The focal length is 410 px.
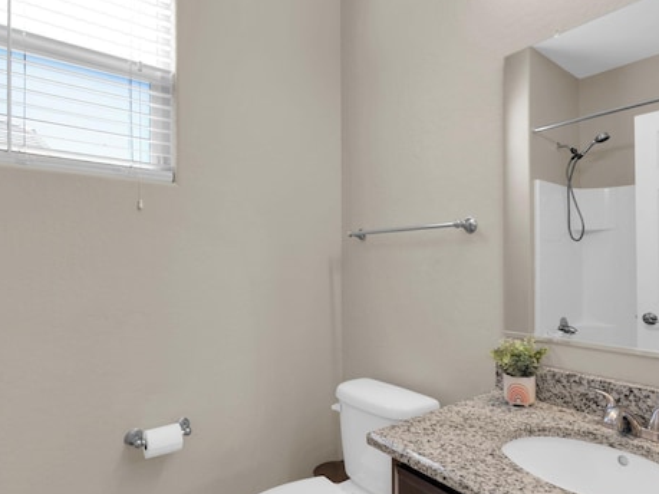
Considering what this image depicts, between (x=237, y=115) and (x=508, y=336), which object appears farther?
(x=237, y=115)

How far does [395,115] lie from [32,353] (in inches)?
59.6

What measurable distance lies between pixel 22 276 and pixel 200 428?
783mm

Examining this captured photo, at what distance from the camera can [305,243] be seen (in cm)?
191

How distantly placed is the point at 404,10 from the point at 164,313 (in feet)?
4.98

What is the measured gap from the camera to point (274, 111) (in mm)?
1841

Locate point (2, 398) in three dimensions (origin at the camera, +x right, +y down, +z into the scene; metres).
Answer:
(-0.95, 0.45, 1.31)

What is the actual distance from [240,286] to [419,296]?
0.73 m

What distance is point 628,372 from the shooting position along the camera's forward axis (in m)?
0.96

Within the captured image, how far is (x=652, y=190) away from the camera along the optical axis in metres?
0.92

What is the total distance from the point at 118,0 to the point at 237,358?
4.49 ft

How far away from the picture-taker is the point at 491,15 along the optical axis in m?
1.35

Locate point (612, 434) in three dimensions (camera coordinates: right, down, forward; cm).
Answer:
(66, 43, 86)

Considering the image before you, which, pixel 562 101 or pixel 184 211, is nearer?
pixel 562 101

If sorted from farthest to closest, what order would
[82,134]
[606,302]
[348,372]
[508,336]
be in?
[348,372], [82,134], [508,336], [606,302]

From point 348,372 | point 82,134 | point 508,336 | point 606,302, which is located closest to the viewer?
point 606,302

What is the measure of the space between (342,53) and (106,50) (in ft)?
3.31

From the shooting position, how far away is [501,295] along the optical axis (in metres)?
1.28

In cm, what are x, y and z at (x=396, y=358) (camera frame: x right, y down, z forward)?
(28, 46, 165)

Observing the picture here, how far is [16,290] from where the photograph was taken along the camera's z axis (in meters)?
1.34

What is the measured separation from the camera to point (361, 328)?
186cm

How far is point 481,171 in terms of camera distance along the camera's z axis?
4.44ft

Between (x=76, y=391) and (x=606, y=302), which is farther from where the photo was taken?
(x=76, y=391)
